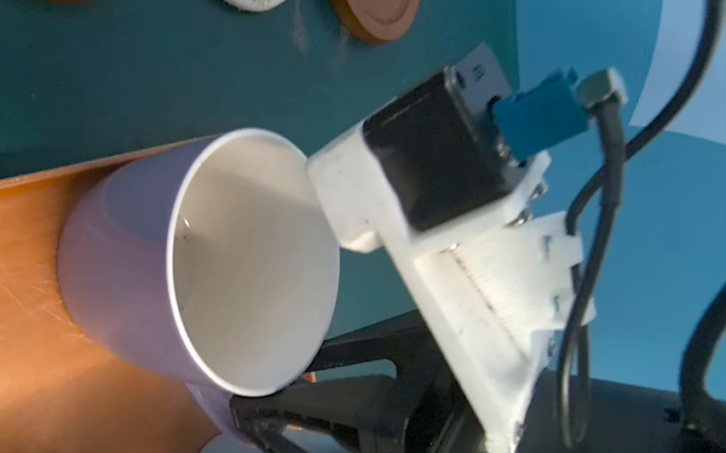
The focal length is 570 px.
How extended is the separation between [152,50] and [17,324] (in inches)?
5.30

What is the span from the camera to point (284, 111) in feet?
1.121

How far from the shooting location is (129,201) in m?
0.190

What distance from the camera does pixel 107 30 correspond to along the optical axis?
24.2 cm

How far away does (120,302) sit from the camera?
0.620 ft

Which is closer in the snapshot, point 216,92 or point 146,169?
point 146,169

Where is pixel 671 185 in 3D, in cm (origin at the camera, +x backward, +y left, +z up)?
(-62.0, -26.5, 2.9)

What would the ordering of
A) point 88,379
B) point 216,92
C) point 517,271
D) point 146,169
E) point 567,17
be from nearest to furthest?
1. point 517,271
2. point 146,169
3. point 88,379
4. point 216,92
5. point 567,17

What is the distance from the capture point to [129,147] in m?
0.250

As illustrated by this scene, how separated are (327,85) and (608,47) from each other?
1.119ft

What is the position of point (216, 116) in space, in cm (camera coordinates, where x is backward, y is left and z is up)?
(-29.6, 7.7, 5.3)

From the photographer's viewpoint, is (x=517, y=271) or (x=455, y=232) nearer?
(x=455, y=232)

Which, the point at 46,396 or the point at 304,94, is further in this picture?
the point at 304,94

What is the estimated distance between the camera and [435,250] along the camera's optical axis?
0.142 metres

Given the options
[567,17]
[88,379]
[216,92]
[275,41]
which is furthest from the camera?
[567,17]

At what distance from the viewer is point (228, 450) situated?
26.8 centimetres

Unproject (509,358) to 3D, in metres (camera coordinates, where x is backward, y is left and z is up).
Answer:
(-0.163, -0.036, -0.033)

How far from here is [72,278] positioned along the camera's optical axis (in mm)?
207

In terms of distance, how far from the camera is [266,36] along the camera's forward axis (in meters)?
0.330

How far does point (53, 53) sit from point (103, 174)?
0.165 ft

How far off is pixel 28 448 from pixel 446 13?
1.418ft

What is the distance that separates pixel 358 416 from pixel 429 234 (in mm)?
71

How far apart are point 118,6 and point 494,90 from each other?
183 mm
